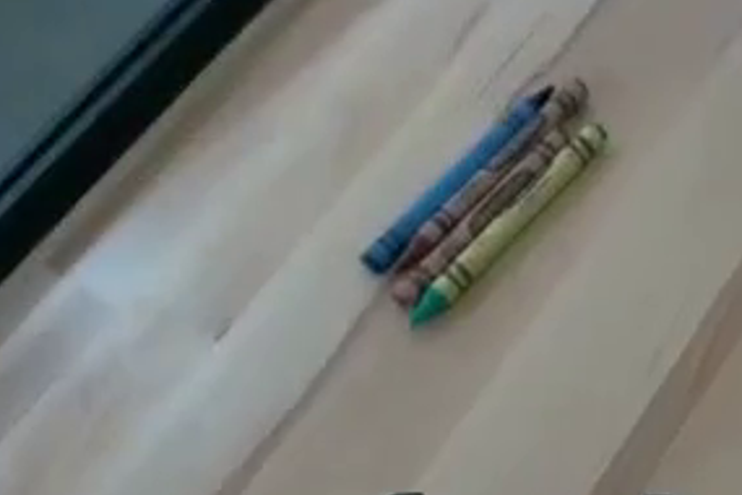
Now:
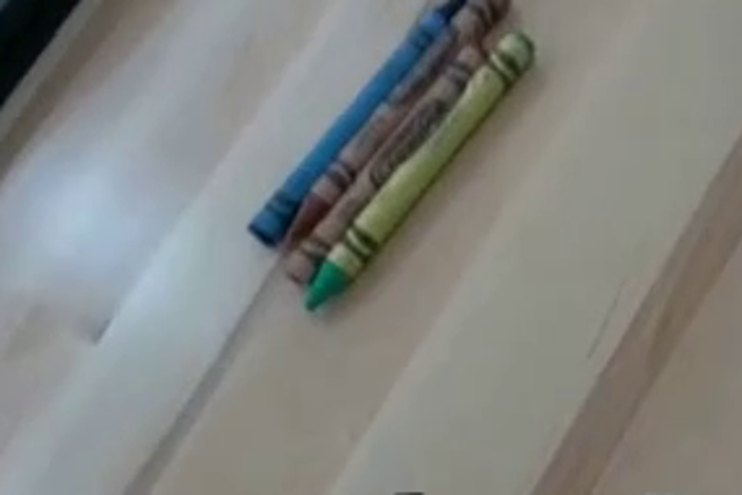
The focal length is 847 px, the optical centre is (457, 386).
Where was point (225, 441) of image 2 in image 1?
[334, 427]
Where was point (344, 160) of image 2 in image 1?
[447, 210]
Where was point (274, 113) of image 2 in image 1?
[383, 168]
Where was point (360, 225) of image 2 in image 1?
[460, 261]
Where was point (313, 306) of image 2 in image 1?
[416, 324]
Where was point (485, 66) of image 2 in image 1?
[567, 147]
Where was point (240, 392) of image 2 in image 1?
[349, 388]
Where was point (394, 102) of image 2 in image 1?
[491, 169]
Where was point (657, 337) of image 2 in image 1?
[701, 366]
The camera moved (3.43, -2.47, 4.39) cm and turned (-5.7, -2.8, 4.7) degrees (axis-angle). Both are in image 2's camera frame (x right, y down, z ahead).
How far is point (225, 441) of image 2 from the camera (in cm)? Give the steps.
Match in image 1: (334, 427)
Lens distortion: small
Corrected for the turn = (334, 427) rotated by (5.7, 2.8, -4.7) degrees = (376, 351)
Parallax in x = 376 - 225 = 151 px
Pixels from centre = 376 - 457 = -81 px
Depth = (focal length * move right - pixels from centre * move ahead) / parallax = (847 * 3.43 - (-81) * 4.39) / 151 = (2905.21 - (-355.59)) / 151 = 3260.8 / 151 = 21.6 cm
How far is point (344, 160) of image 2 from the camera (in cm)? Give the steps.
Match in image 1: (447, 210)
Lens distortion: small
Corrected for the turn = (447, 210) rotated by (5.7, 2.8, -4.7) degrees = (470, 120)
Parallax in x = 470 - 344 = 126 px
Pixels from centre = 470 - 457 = 13 px
Depth = (focal length * move right - pixels from centre * move ahead) / parallax = (847 * 3.43 - 13 * 4.39) / 126 = (2905.21 - 57.07) / 126 = 2848.14 / 126 = 22.6 cm
